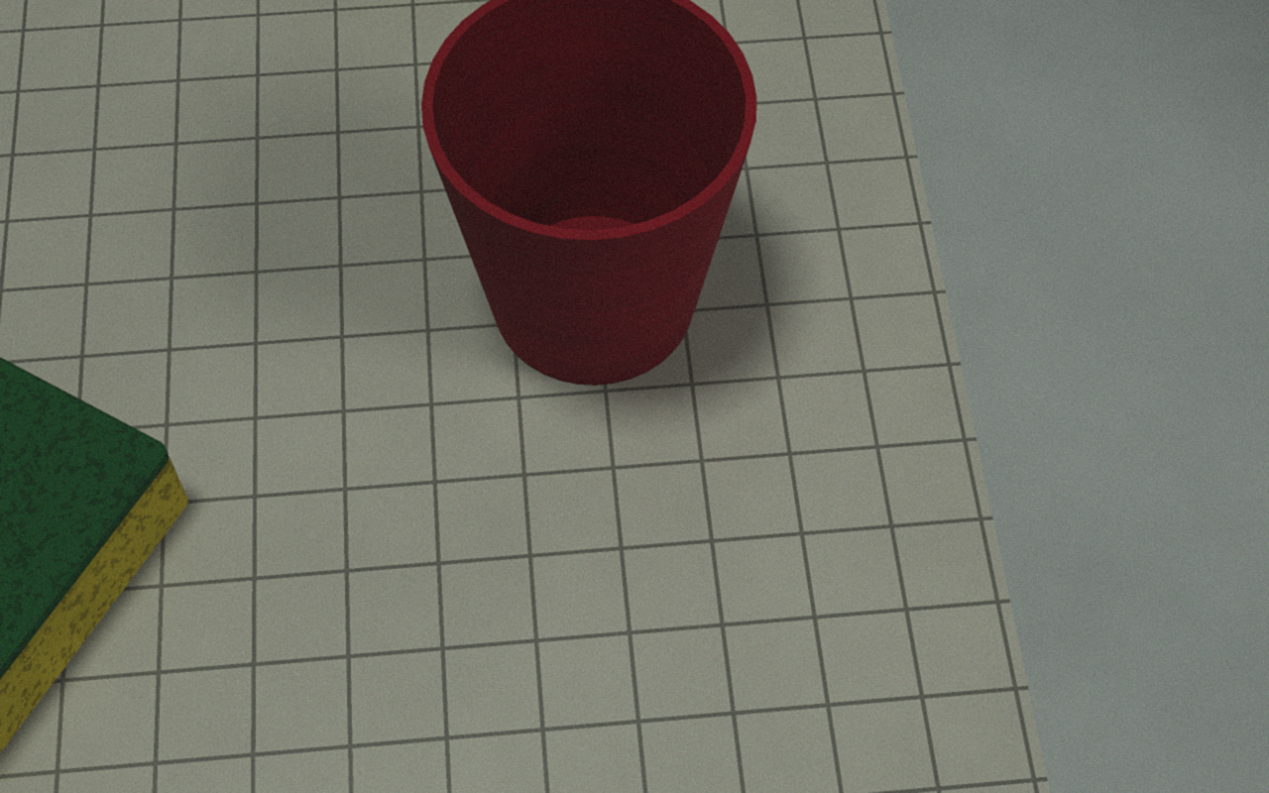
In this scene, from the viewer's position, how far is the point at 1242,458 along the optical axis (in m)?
0.558

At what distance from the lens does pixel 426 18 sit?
63.8 cm

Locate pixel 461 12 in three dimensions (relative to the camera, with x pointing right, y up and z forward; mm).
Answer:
(-58, 130, 639)

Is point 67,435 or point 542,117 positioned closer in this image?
point 67,435

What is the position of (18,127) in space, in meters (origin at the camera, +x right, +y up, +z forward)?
(-0.200, 0.087, 0.614)

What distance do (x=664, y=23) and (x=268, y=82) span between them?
0.535 ft

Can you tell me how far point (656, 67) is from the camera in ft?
1.765

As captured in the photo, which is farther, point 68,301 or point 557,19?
point 68,301

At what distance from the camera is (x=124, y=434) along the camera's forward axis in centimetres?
51.9

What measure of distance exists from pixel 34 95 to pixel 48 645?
8.09 inches

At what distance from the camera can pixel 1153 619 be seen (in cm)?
53.2

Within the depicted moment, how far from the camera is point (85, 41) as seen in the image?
0.632m

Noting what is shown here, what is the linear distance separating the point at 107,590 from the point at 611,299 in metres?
0.161

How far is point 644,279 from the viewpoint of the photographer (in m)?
0.505

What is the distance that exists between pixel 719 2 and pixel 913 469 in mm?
186

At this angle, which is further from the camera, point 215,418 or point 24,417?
point 215,418

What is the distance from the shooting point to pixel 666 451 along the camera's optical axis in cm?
55.6

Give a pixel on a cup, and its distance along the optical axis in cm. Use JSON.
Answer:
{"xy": [590, 160], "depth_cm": 57.4}
